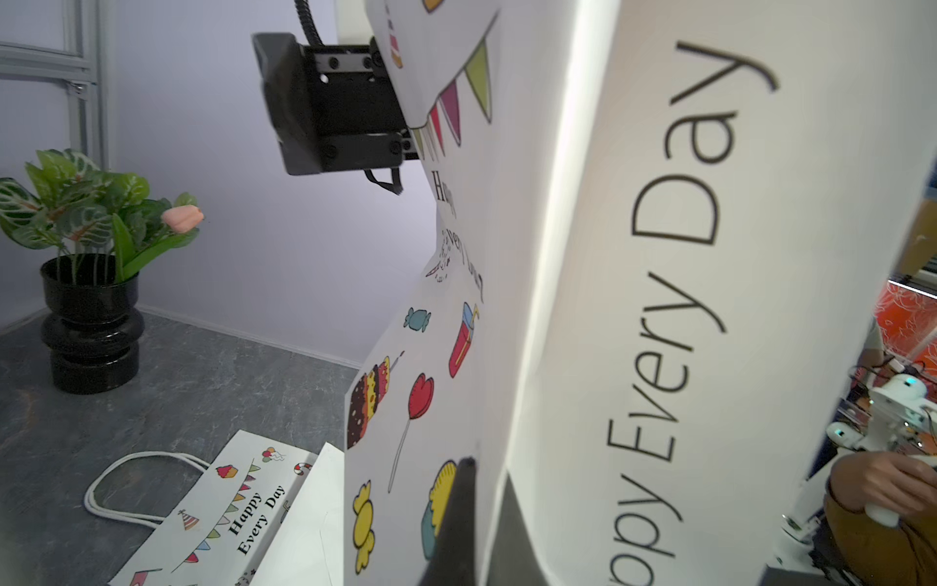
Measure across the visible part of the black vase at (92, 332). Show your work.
Real size: about 19.7 cm
Edges: (91, 254), (93, 393)
Size in pixels = sqrt((93 - 91)^2 + (393 - 254)^2) = 139 px
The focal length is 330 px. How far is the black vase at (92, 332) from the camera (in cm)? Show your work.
Distance = focal length * real size / size in pixels = 330 * 19.7 / 139 = 46.8 cm
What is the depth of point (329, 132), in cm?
18.8
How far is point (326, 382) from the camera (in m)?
0.695
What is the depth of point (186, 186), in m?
0.616
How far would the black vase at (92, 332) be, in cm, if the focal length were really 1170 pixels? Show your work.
Distance = focal length * real size / size in pixels = 1170 * 19.7 / 139 = 165.8 cm
